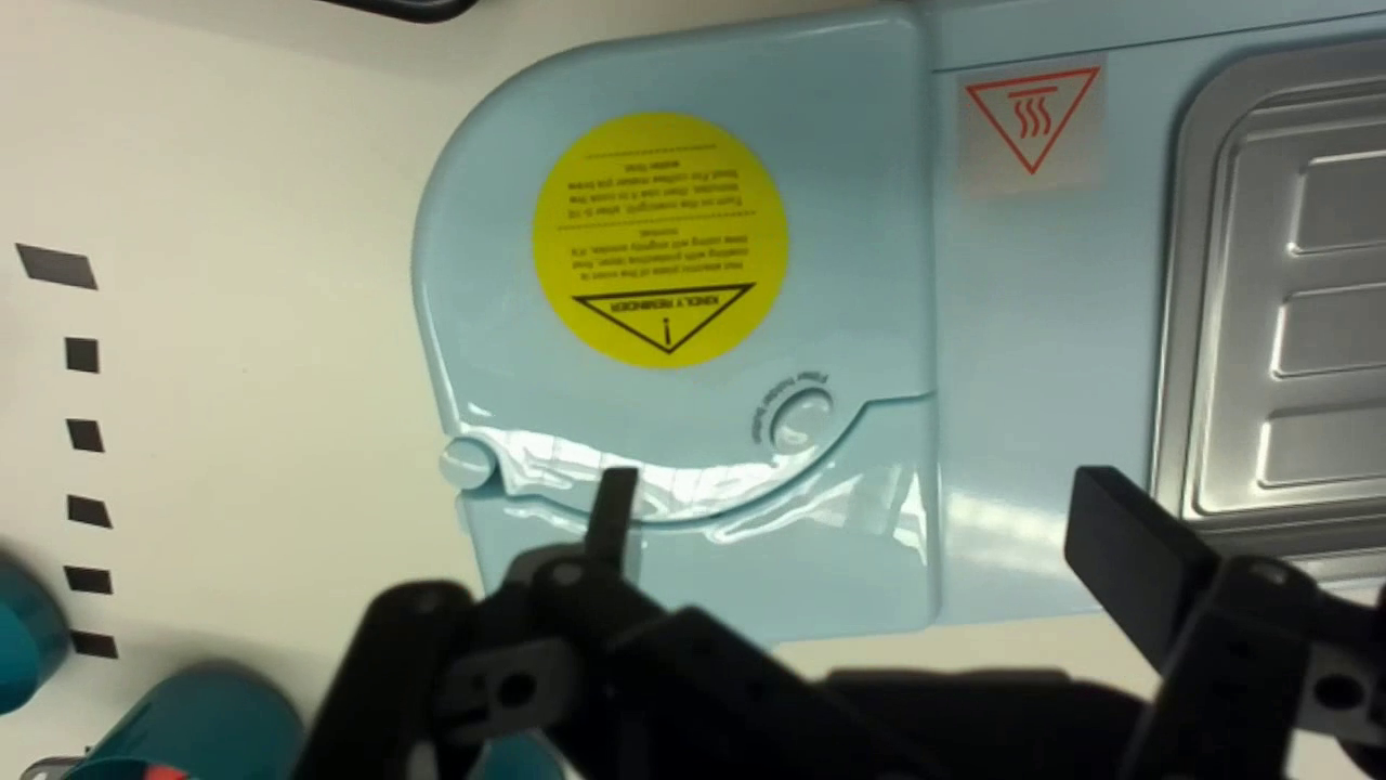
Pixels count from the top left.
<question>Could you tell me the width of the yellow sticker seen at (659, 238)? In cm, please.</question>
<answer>About 6.4cm</answer>
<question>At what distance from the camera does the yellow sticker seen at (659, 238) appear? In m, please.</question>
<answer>About 0.198m</answer>
